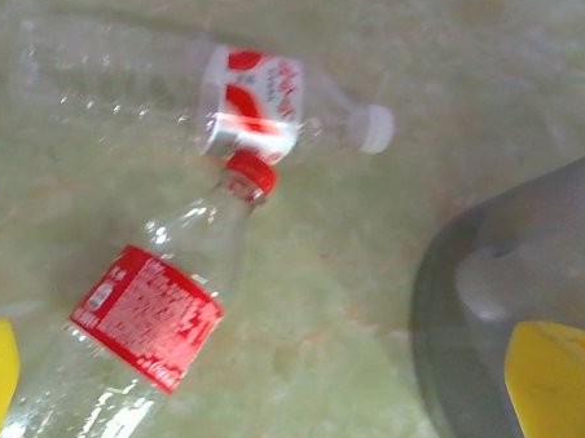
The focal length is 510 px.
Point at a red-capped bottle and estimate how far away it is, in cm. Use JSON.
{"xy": [145, 318], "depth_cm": 22.8}
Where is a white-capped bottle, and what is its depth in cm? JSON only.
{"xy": [189, 91], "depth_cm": 34.1}
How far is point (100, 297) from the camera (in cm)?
23.5
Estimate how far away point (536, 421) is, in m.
0.09
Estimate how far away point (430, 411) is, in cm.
31.8
